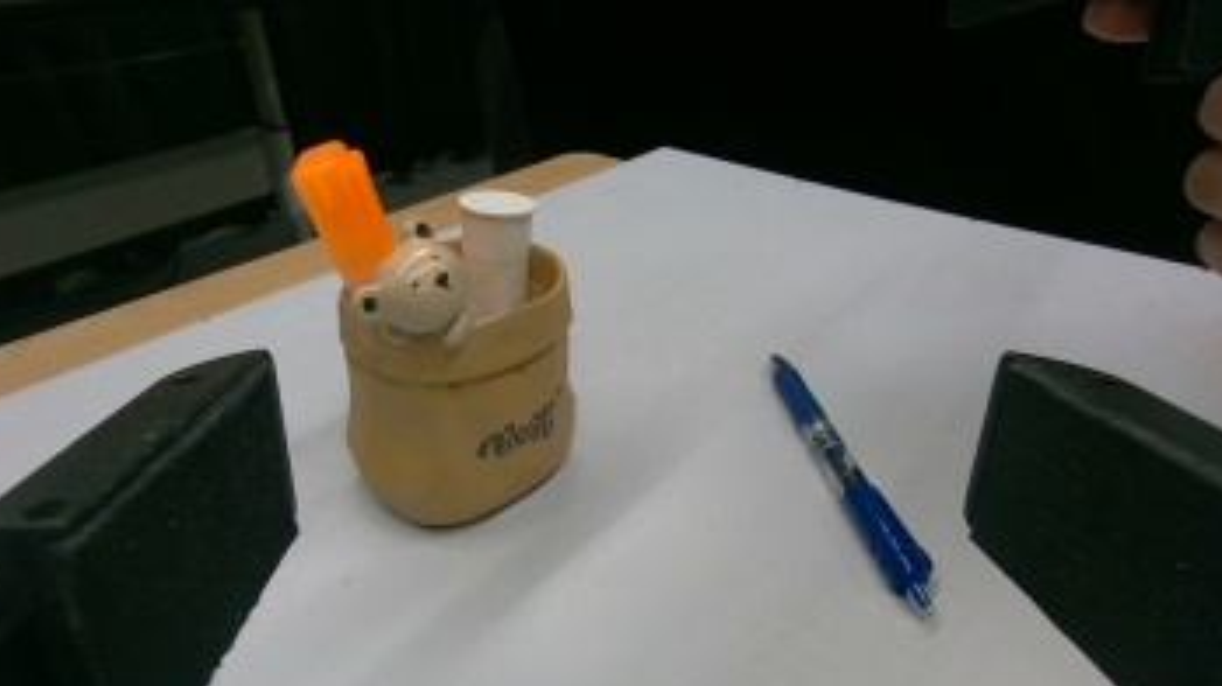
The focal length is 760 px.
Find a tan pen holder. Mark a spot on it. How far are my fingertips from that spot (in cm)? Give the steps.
Where the fingertips would meet: pixel (641, 434), depth ≈ 11.2 cm
Tan pen holder: pixel (456, 411), depth ≈ 24.3 cm
Ahead = object depth - fingertip depth = 24.3 - 11.2 = 13.1 cm
Right of the fingertips ≈ -4.7 cm
Down from the fingertips ≈ -0.5 cm
Total distance = √(ahead² + right² + down²) = √(13.1² + (-4.7)² + (-0.5)²) = 13.9 cm
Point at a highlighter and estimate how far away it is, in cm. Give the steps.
Location: (334, 187)
Edges: (317, 226), (377, 196)
Size in pixels = √((377 - 317)² + (226 - 196)²) = 67 px
Physical size ≈ 2.0 cm
Distance from the camera = focal length × physical size / size in pixels = 760 × 2.0 / 67 = 22.7 cm
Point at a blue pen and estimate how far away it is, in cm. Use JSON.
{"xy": [901, 558], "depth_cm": 24.2}
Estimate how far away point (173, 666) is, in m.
0.071
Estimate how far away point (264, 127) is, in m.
1.671
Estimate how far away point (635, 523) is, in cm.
27.1
